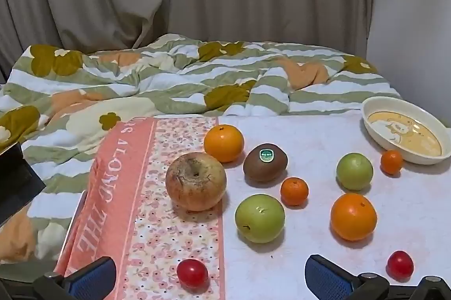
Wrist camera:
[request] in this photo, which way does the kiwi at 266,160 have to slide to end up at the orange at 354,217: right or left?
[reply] Right
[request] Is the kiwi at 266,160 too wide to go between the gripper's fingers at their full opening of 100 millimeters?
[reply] Nope
